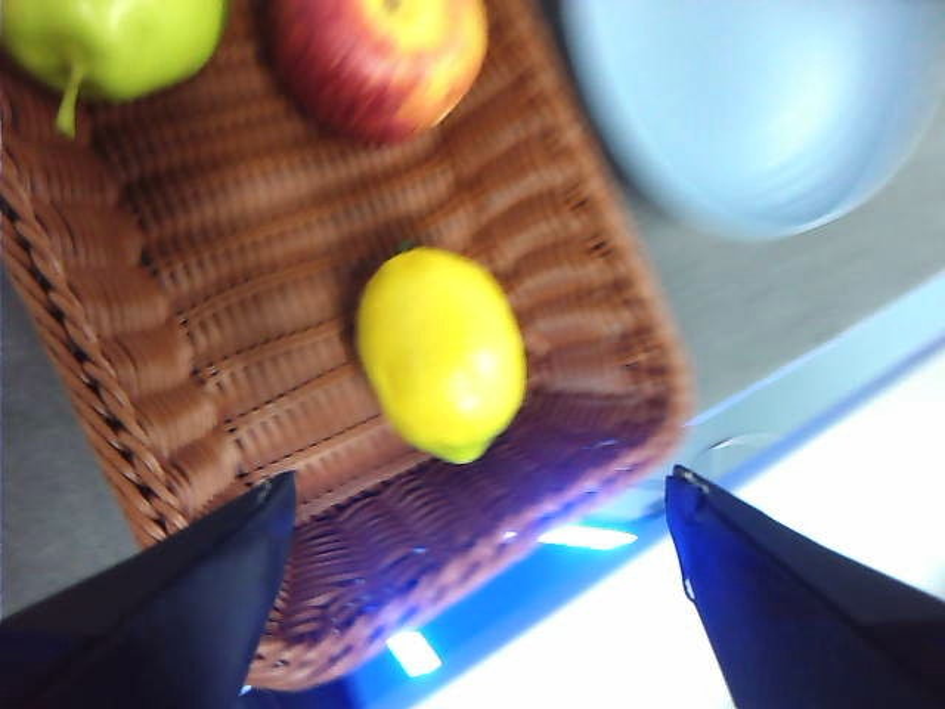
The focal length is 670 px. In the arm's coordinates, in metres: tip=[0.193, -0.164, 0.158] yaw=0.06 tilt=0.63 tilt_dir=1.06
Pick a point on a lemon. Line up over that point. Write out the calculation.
Lemon: at (440, 353)
Where the gripper would land: (351, 479)
Offset right in the picture ≈ 0.019 m
Offset up in the picture ≈ 0.042 m
Picture right, in the arm's axes = (cos(yaw), sin(yaw)) = (cos(0.06), sin(0.06)) = (0.998, 0.060)
Picture up, in the arm's axes = (-sin(yaw), cos(yaw)) = (-0.060, 0.998)
Move = offset right * picture right + offset up * picture up = 0.019 * (0.998, 0.060) + 0.042 * (-0.060, 0.998) = (0.016, 0.043) m
New position = tip + move = (0.193, -0.164) + (0.016, 0.043) = (0.209, -0.121) m
Length of the move = sqrt(0.016^2 + 0.043^2) = 0.046 m
Lined up before moving (within 0.02 m)? 0.046 >= 0.02, so no
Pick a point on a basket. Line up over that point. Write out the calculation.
Basket: at (238, 296)
Where the gripper would land: (351, 479)
Offset right in the picture ≈ -0.045 m
Offset up in the picture ≈ 0.069 m
Picture right, in the arm's axes = (cos(yaw), sin(yaw)) = (cos(0.06), sin(0.06)) = (0.998, 0.060)
Picture up, in the arm's axes = (-sin(yaw), cos(yaw)) = (-0.060, 0.998)
Move = offset right * picture right + offset up * picture up = -0.045 * (0.998, 0.060) + 0.069 * (-0.060, 0.998) = (-0.049, 0.066) m
New position = tip + move = (0.193, -0.164) + (-0.049, 0.066) = (0.144, -0.098) m
Length of the move = sqrt((-0.049)^2 + 0.066^2) = 0.082 m
Lined up before moving (within 0.02 m)? 0.082 >= 0.02, so no
